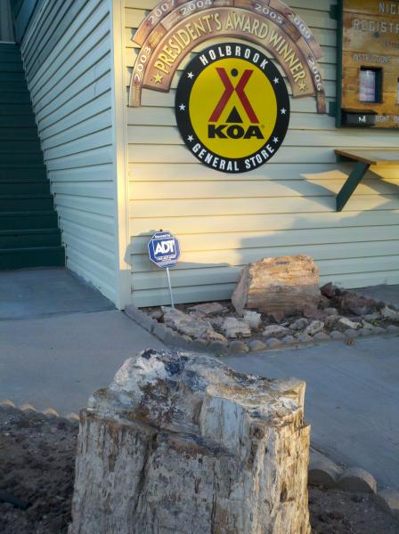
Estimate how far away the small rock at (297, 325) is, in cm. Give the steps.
Endpoints: (292, 330), (307, 318)
True span ≈ 19.6 cm
Span in pixels = √((307 − 292)² + (330 − 318)²) = 19 px
Focal length ≈ 630 px
Depth = focal length × true span ÷ span in pixels = 630 × 19.6 ÷ 19 = 649.9 cm
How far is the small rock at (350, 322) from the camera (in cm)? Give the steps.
Endpoints: (338, 319), (357, 327)
True span ≈ 20.6 cm
Span in pixels = √((357 − 338)² + (327 − 319)²) = 21 px
Depth = focal length × true span ÷ span in pixels = 630 × 20.6 ÷ 21 = 618.0 cm
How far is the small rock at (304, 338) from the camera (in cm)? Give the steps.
Endpoints: (297, 338), (311, 337)
True span ≈ 14.1 cm
Span in pixels = √((311 − 297)² + (338 − 337)²) = 14 px
Depth = focal length × true span ÷ span in pixels = 630 × 14.1 ÷ 14 = 634.5 cm
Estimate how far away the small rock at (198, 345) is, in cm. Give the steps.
Endpoints: (190, 344), (207, 346)
True span ≈ 15.5 cm
Span in pixels = √((207 − 190)² + (346 − 344)²) = 17 px
Depth = focal length × true span ÷ span in pixels = 630 × 15.5 ÷ 17 = 574.4 cm
